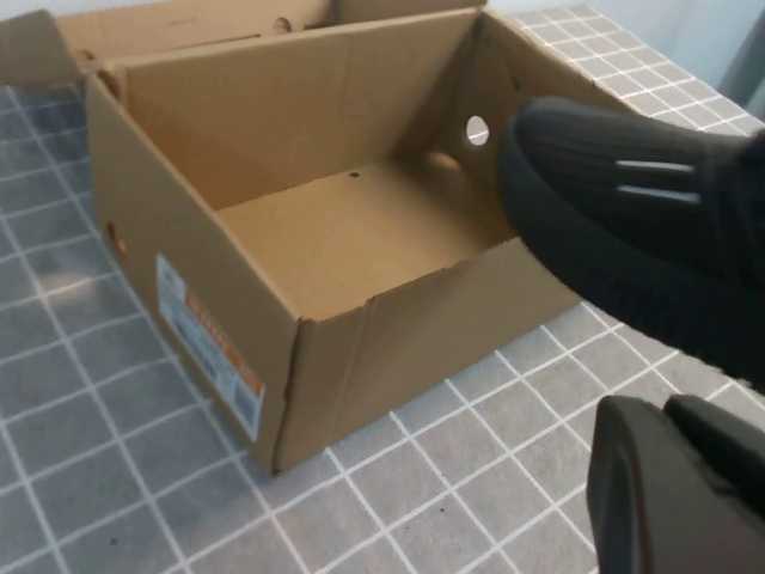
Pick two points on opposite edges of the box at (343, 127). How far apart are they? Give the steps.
Physical size ≈ 33.8 cm
Endpoints: (124, 270), (505, 23)
Size in the image = sqrt((505 - 124)^2 + (270 - 23)^2) = 454 px
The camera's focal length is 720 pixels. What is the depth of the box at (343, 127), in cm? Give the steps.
Distance = focal length * physical size / size in the image = 720 * 33.8 / 454 = 53.6 cm
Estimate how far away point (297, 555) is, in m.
0.374
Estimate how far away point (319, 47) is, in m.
0.486
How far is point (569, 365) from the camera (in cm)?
50.4
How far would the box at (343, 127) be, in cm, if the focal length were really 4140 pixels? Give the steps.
Distance = focal length * physical size / size in the image = 4140 * 33.8 / 454 = 308.2 cm
